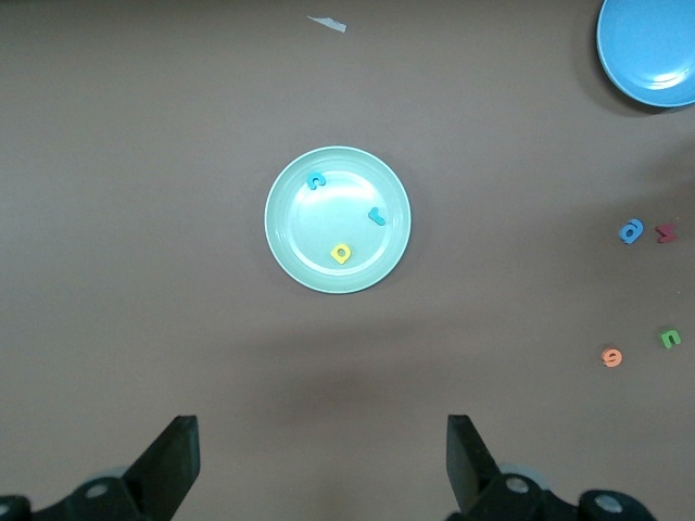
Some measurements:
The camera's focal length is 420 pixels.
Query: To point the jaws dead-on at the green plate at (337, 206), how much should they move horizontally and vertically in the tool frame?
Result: left by 0.9cm, then up by 10.6cm
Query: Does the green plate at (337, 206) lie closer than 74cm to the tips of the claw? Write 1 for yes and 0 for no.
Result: 1
